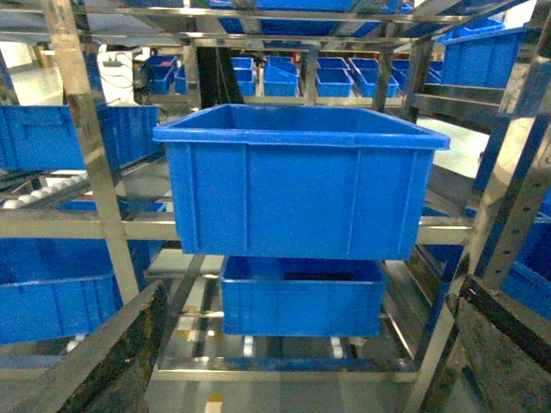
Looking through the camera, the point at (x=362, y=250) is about 46.9 centimeters away.
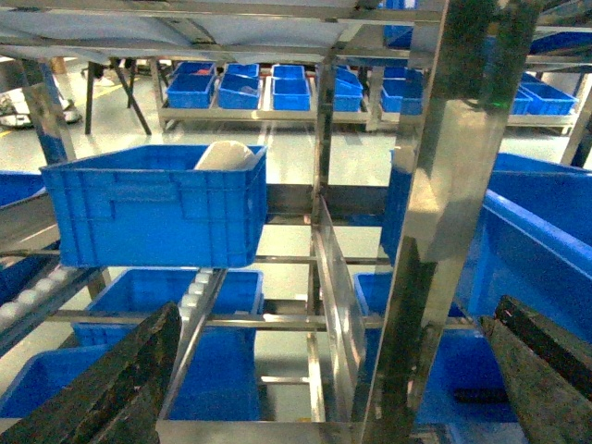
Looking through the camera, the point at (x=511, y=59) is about 15.2 centimeters away.
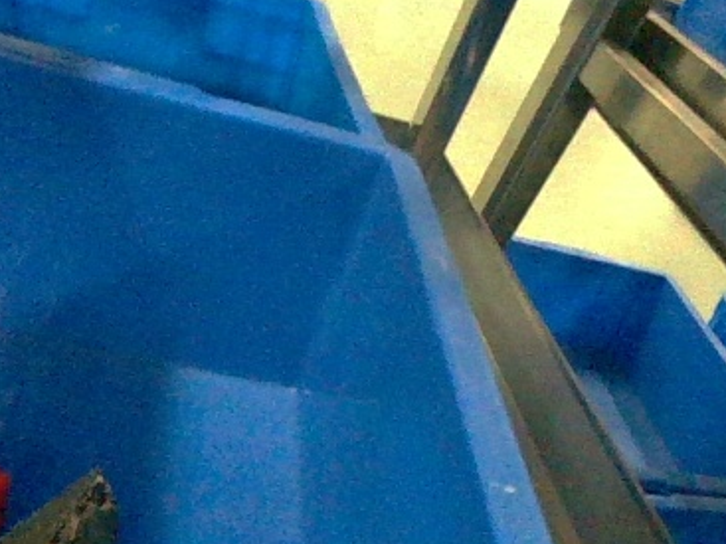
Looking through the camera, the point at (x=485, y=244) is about 75.0 centimeters away.
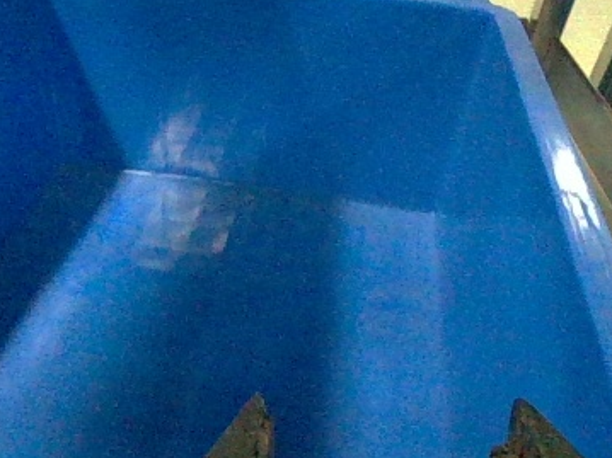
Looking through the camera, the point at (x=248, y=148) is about 54.6 centimeters away.
